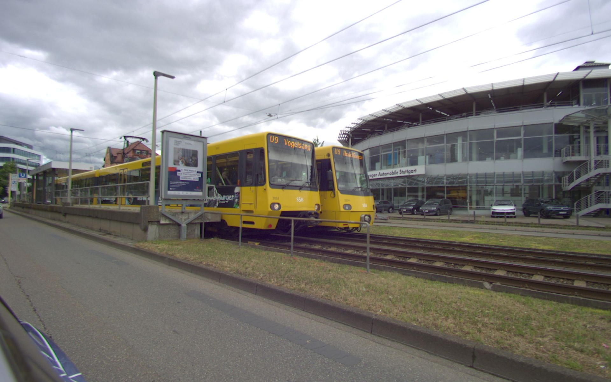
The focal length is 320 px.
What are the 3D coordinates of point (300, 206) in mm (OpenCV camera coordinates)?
(-6, 522, 10565)

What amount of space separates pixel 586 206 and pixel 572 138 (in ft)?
28.5

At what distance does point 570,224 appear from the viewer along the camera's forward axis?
21.0 m

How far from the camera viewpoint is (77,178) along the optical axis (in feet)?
85.8

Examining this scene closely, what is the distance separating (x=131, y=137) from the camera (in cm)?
2113

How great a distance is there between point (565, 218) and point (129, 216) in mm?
30986

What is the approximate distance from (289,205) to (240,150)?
243 cm

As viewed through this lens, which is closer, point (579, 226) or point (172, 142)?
point (172, 142)

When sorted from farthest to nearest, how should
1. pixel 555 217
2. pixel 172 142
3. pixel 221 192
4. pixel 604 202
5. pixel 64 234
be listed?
pixel 604 202 > pixel 555 217 > pixel 64 234 > pixel 221 192 > pixel 172 142

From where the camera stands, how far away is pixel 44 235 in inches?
507

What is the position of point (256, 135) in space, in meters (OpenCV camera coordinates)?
(-1.41, -1.67, 10.07)

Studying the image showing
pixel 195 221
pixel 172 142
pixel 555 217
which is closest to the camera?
pixel 172 142

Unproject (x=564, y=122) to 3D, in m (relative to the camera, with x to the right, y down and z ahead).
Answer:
(23.84, -5.93, 28.73)

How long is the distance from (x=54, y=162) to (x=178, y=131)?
1597 centimetres

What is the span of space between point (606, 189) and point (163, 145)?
112ft

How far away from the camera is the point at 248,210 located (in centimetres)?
1027

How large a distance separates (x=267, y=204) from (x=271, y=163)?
2.35 m

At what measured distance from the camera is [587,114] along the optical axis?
2681 cm

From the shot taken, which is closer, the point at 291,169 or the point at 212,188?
the point at 212,188

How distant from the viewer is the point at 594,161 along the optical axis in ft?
87.0

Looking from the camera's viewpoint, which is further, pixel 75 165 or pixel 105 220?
pixel 75 165

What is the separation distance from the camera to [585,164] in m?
28.1

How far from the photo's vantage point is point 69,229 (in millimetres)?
13694
